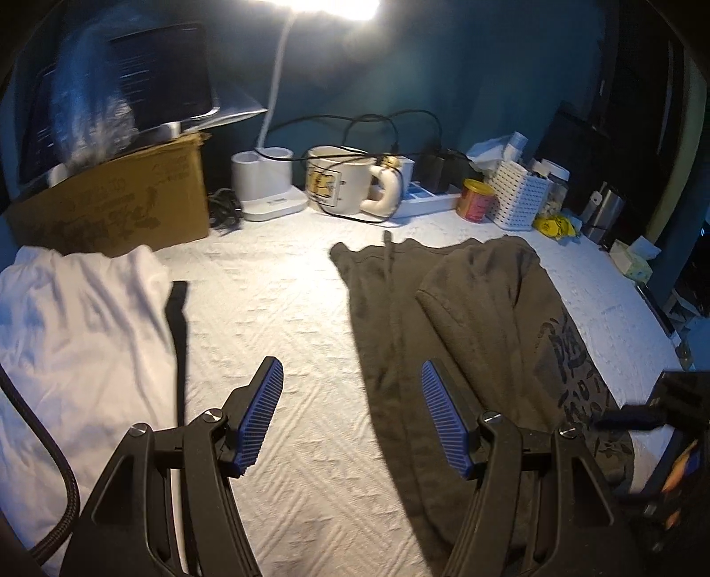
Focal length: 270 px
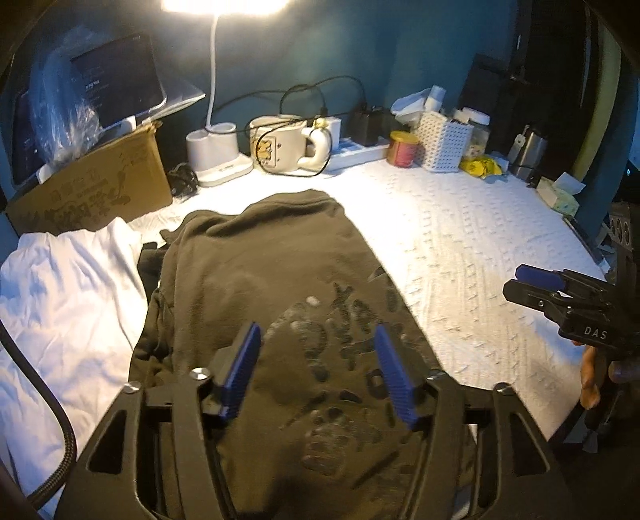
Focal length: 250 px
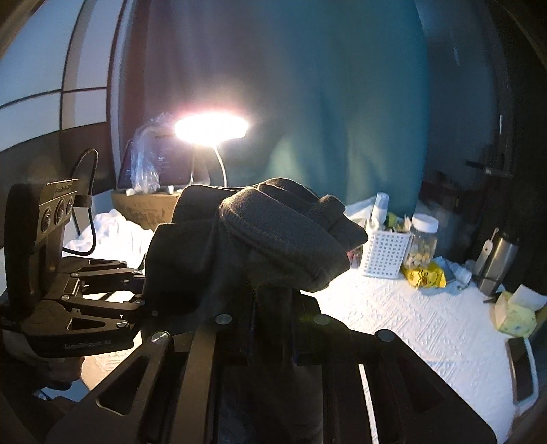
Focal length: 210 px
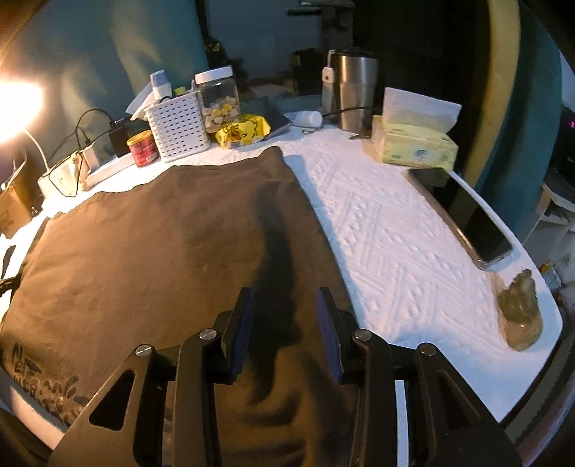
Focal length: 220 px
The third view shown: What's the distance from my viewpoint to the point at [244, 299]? Seen from the camera, the point at [244, 299] lies at a depth of 0.096 meters.
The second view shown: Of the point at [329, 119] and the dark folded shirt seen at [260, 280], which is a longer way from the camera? Ranking the point at [329, 119] and the dark folded shirt seen at [260, 280] by depth, the farther comes out as the point at [329, 119].
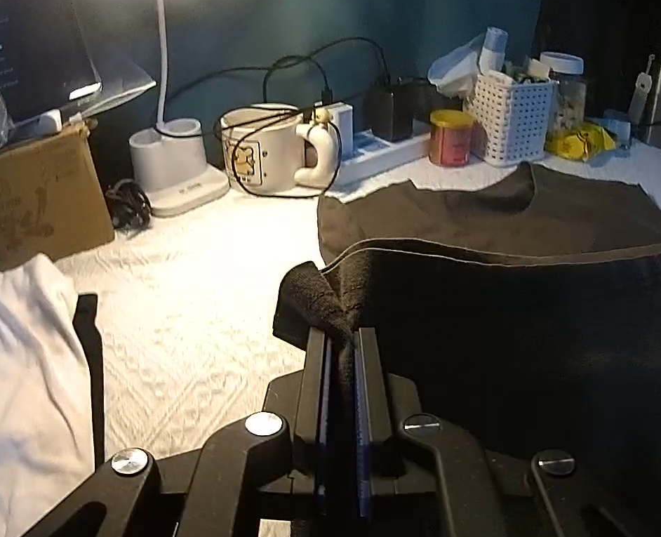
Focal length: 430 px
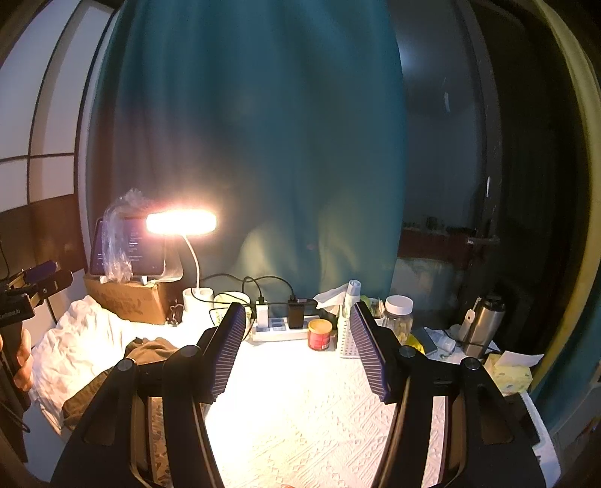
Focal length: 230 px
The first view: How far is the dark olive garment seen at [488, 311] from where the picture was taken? The distance from the camera to the dark olive garment seen at [488, 311] is 0.233 meters.
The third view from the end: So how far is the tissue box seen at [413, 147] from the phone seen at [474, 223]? The segment joining the tissue box seen at [413, 147] and the phone seen at [474, 223] has a length of 0.132 meters.
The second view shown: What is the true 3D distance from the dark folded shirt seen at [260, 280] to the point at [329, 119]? From the dark folded shirt seen at [260, 280] to the point at [329, 119] it is 0.308 meters.
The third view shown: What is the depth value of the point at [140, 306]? From the lens, the point at [140, 306] is about 0.117 meters away.
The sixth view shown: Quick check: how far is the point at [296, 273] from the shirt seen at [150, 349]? A string stretched from the point at [296, 273] to the shirt seen at [150, 349] would measure 0.389 meters.
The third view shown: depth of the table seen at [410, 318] Relative to the camera, the table seen at [410, 318] sits at a depth of 0.294 meters.
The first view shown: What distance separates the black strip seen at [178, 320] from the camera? The black strip seen at [178, 320] lies at roughly 0.199 meters from the camera.
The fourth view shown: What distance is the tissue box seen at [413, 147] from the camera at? The tissue box seen at [413, 147] is at a depth of 0.249 meters.
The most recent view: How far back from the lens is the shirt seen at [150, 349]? From the lens, the shirt seen at [150, 349] is about 0.396 meters away.
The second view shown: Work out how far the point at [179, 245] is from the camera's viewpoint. From the lens, the point at [179, 245] is about 0.209 meters away.
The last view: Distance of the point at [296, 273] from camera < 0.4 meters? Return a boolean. false
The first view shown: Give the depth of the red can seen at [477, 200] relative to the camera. Relative to the camera, the red can seen at [477, 200] sits at a depth of 0.400 meters.
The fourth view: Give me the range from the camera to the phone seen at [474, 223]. The phone seen at [474, 223] appears at a camera distance of 0.178 meters.
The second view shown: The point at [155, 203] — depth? The point at [155, 203] sits 0.287 meters from the camera.
